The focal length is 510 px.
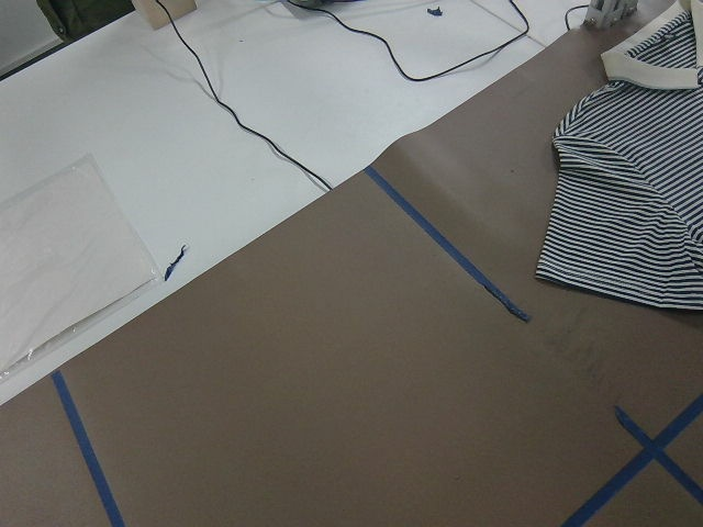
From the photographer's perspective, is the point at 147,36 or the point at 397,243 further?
the point at 147,36

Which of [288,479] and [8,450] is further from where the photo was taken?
[8,450]

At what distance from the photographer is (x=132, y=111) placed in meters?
0.862

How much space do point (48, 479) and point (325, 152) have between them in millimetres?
531

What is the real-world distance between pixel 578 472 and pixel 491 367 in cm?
11.0

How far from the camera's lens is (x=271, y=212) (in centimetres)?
72.4

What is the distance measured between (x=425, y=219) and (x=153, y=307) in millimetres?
311

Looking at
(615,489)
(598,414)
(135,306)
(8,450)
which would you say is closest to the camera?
(615,489)

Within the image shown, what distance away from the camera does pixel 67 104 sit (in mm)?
889

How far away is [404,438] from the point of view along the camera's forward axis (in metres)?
0.454

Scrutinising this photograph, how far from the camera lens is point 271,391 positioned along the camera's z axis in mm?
490

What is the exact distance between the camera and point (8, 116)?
89.2 cm

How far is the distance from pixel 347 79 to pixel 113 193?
0.410 m

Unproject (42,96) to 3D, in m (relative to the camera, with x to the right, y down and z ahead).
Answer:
(-0.553, -0.305, 0.908)

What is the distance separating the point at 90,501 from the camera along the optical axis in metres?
0.461

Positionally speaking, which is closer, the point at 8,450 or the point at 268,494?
the point at 268,494

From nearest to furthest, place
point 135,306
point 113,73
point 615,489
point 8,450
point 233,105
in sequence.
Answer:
point 615,489 → point 8,450 → point 135,306 → point 233,105 → point 113,73

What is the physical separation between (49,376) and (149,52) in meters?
0.653

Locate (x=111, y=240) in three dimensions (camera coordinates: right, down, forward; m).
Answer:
(-0.345, -0.037, 0.733)

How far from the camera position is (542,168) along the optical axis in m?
0.577

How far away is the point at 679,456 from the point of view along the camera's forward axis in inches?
16.48

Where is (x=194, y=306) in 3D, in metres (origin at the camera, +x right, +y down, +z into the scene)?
(-0.167, 0.043, 0.545)

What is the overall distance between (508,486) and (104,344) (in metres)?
0.418
